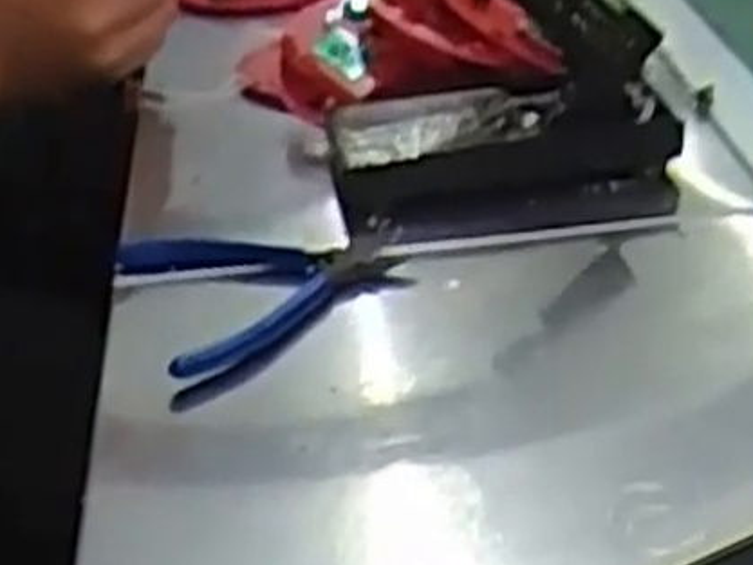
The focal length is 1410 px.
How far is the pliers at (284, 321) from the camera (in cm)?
58.6
